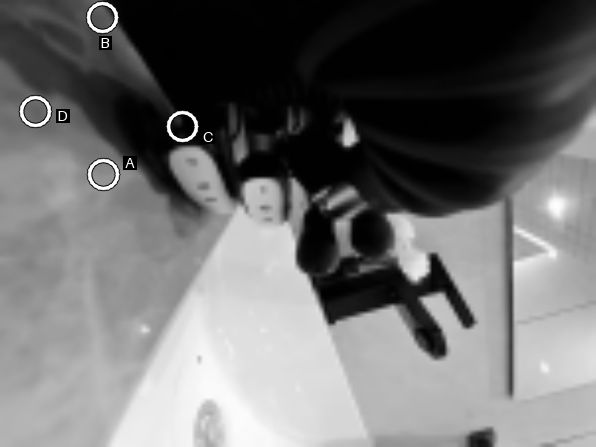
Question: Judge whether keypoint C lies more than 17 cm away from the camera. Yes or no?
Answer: no

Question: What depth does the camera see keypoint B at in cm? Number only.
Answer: 6.3

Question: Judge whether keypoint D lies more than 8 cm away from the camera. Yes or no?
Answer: no

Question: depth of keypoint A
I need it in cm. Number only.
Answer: 6.8

